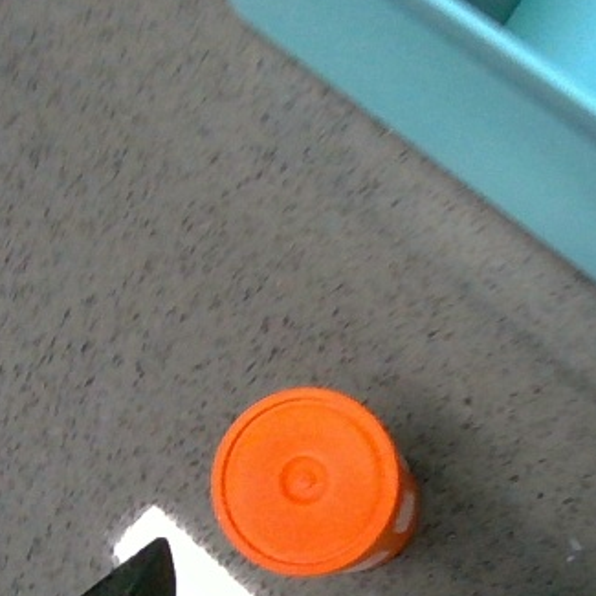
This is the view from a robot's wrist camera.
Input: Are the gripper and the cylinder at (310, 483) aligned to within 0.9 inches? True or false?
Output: False
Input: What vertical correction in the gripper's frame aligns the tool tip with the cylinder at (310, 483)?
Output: Down: 1.4 inches
